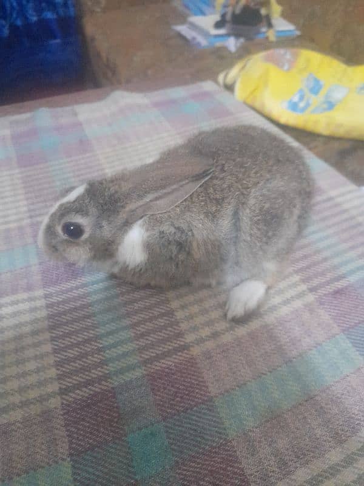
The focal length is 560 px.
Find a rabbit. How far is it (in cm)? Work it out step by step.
Position in the image: (191, 217)
Edge pixels: (38, 242), (310, 198)
Apparent size = √((310 − 38)² + (242 − 198)²) = 276 px
True size ≈ 22.9 cm
Depth = focal length × true size ÷ apparent size = 560 × 22.9 ÷ 276 = 46.5 cm
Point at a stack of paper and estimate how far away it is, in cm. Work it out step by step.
Position in the image: (220, 36)
Edge pixels: (175, 30), (298, 31)
Apparent size = √((298 − 175)² + (31 − 30)²) = 123 px
True size ≈ 20.1 cm
Depth = focal length × true size ÷ apparent size = 560 × 20.1 ÷ 123 = 91.5 cm
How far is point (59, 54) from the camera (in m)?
0.94
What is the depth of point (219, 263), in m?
0.47
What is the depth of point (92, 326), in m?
0.45
